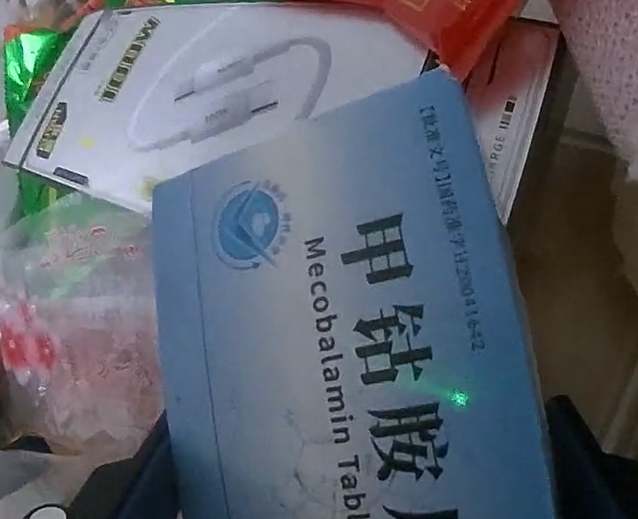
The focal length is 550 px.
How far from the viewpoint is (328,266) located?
9.2cm

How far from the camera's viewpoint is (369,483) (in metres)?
0.080

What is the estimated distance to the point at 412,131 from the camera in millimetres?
93

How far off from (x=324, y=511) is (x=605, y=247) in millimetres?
93

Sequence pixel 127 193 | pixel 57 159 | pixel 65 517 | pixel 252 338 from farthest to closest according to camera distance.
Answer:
pixel 57 159
pixel 127 193
pixel 252 338
pixel 65 517

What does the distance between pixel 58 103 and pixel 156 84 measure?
56 millimetres

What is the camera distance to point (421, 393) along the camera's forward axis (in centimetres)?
8.1

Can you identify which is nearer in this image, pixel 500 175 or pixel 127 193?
pixel 500 175

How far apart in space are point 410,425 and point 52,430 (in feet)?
0.529

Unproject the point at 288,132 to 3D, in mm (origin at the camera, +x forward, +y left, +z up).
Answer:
(102, 6, 24)

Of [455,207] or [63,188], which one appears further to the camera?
[63,188]

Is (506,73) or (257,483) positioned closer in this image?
(257,483)

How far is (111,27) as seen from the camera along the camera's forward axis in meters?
0.190

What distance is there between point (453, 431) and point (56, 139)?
173mm

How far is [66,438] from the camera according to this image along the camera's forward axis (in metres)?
0.178

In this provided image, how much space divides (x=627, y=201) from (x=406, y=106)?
2.66 inches

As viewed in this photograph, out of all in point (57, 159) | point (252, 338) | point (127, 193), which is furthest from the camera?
point (57, 159)

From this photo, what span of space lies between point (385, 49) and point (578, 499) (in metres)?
0.109

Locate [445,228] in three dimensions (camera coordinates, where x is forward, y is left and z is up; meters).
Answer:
(0.086, -0.020, 0.005)

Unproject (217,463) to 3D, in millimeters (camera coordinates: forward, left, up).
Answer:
(94, 19, -37)

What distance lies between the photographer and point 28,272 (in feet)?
0.609

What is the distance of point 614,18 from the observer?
8.4 centimetres

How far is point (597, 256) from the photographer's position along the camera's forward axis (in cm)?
12.3
